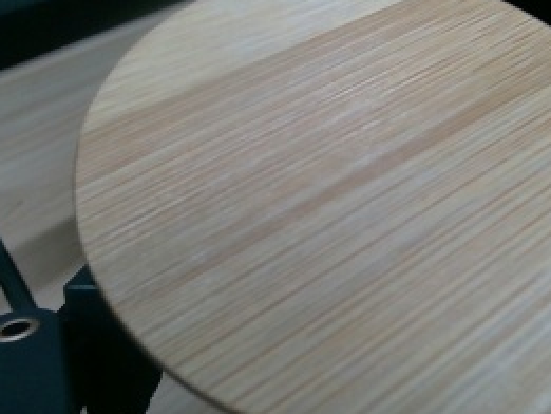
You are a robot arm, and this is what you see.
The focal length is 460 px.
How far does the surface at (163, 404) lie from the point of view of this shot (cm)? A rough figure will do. About 27 centimetres from the camera.
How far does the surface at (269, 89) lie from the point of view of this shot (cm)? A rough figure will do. About 7 centimetres from the camera.
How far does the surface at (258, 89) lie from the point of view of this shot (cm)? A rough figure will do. About 7 centimetres from the camera.
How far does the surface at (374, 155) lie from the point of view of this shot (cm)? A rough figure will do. About 7 centimetres from the camera.
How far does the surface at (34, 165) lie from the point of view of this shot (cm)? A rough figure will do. About 39 centimetres from the camera.
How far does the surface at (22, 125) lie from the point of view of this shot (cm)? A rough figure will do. About 42 centimetres from the camera.
